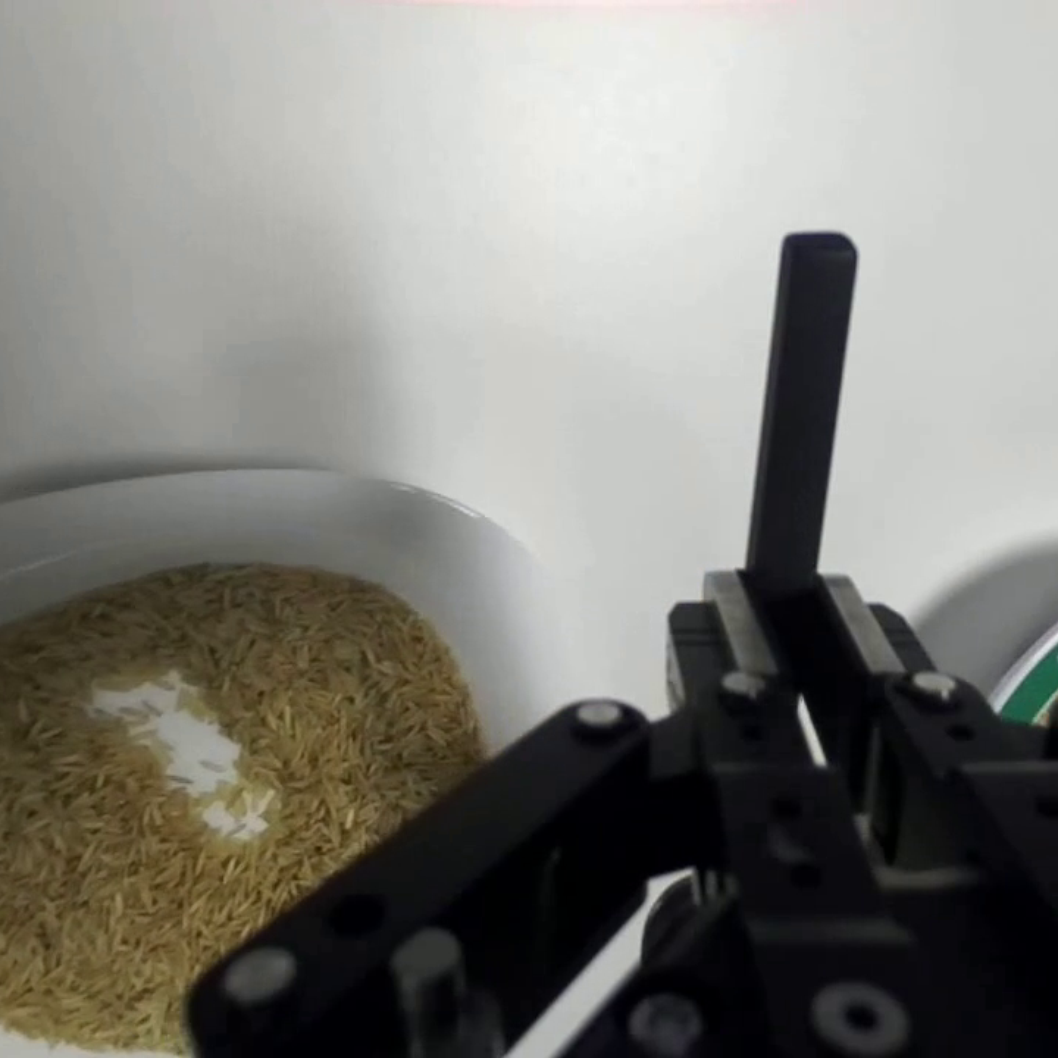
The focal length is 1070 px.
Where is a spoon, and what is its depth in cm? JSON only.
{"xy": [804, 398], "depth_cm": 15.9}
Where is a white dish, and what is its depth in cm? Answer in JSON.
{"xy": [249, 516], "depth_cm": 27.6}
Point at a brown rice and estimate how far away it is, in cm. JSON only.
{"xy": [102, 882], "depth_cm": 28.9}
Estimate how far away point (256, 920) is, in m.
0.31
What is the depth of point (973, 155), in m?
0.33
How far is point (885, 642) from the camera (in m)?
0.14
